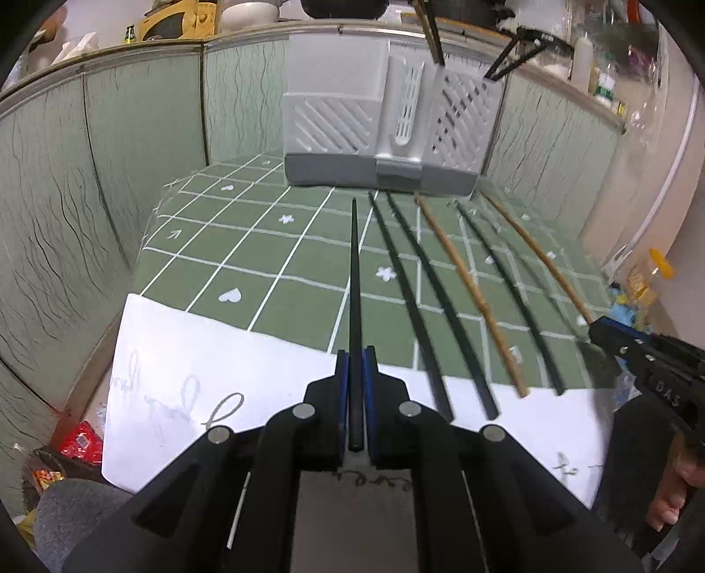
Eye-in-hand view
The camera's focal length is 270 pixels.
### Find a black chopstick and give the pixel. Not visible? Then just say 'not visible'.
x=354, y=282

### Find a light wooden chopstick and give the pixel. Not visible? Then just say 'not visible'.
x=480, y=299

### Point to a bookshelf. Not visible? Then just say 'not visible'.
not visible

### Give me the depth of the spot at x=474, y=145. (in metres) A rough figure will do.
Maybe 0.26 meters.

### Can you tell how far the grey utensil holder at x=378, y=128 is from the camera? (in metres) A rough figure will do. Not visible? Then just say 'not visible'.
0.25 meters or so.

